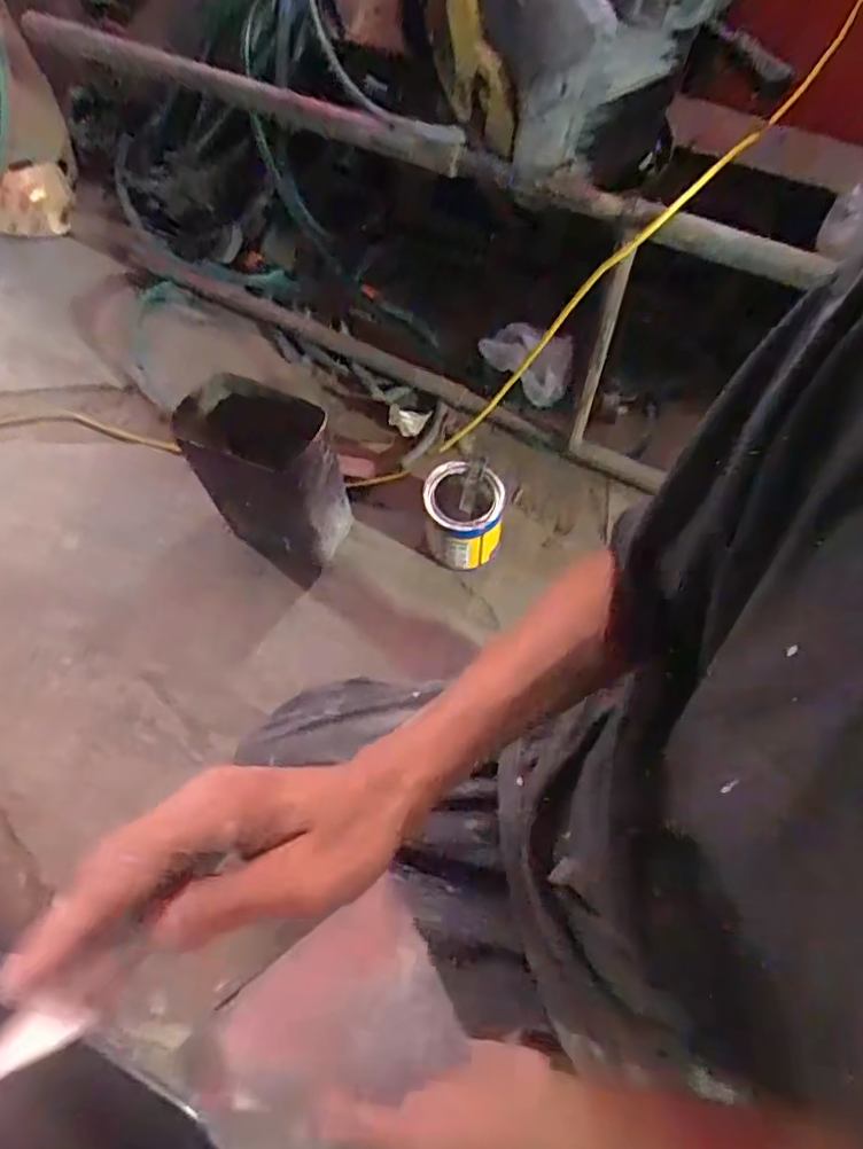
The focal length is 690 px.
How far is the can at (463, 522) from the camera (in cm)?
100.1
